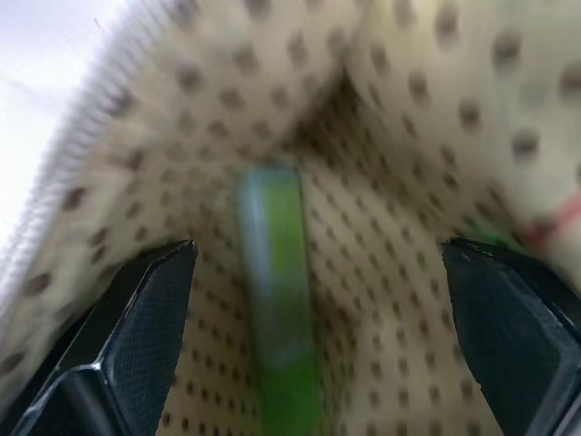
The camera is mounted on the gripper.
* **measured depth of the spot at <413, 234> (centimetres):** 11.5
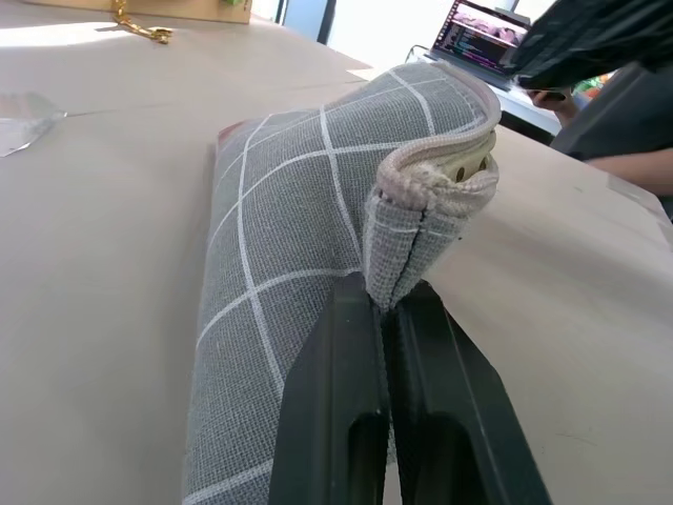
* **measured depth of the spot at <232, 479> (centimetres):** 8.6
